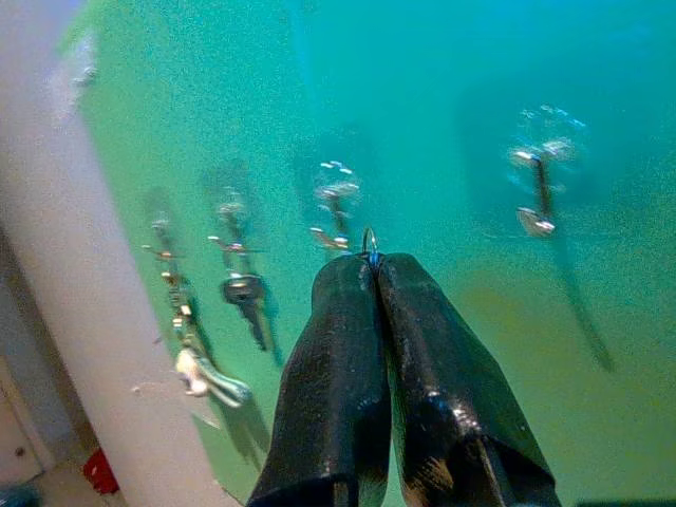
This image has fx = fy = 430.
**distance from camera to the spot at pixel (x=394, y=124), in millimetres? Tell me briefly.**
Somewhere near 139 mm.

**Say whether the spot at pixel (x=520, y=31) sits closer to the lens than the spot at pixel (x=304, y=147) does. (Y/N)**
Y.

**Judging by depth only, is the spot at pixel (x=406, y=447) nearer to the viewer than the spot at pixel (x=80, y=86)? (Y/N)**
Y.

**dist the spot at pixel (x=406, y=447) to the spot at pixel (x=358, y=142), in millimetres? Tell me briefly.**
I'd say 109 mm.

**i need the depth for the spot at pixel (x=345, y=162)
[millimetres] Tell me briefly.**
The depth is 157 mm.

